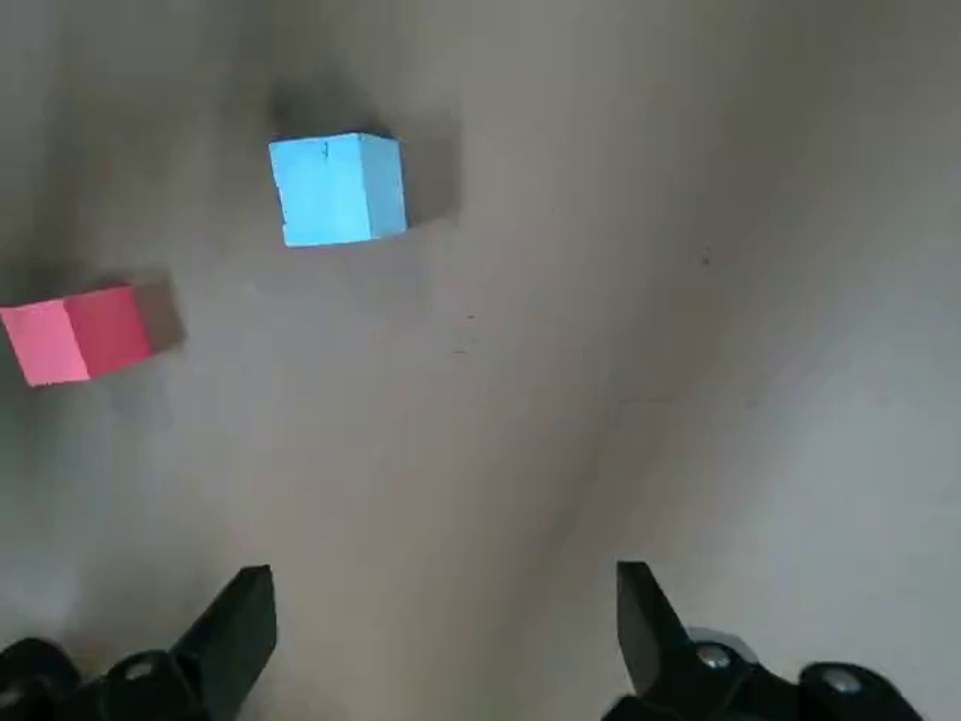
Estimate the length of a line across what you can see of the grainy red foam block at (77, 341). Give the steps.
Actual size ≈ 6.1 cm
Edge pixels: (69, 296), (84, 379)
Size in pixels = √((84 - 69)² + (379 - 296)²) = 84 px
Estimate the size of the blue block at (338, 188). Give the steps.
Actual size ≈ 7.7 cm
Edge pixels: (280, 195), (401, 182)
Size in pixels = √((401 - 280)² + (195 - 182)²) = 122 px
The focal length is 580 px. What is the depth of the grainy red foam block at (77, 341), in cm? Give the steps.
Depth = focal length · actual size / size in pixels = 580 · 6.1 / 84 = 42.1 cm
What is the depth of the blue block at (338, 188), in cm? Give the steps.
Depth = focal length · actual size / size in pixels = 580 · 7.7 / 122 = 36.6 cm
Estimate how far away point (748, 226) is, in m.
0.350
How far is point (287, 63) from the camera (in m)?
0.388
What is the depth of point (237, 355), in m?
0.464
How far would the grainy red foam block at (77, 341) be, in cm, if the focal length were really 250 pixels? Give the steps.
Depth = focal length · actual size / size in pixels = 250 · 6.1 / 84 = 18.2 cm
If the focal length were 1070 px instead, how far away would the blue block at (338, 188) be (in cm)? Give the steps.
Depth = focal length · actual size / size in pixels = 1070 · 7.7 / 122 = 67.5 cm
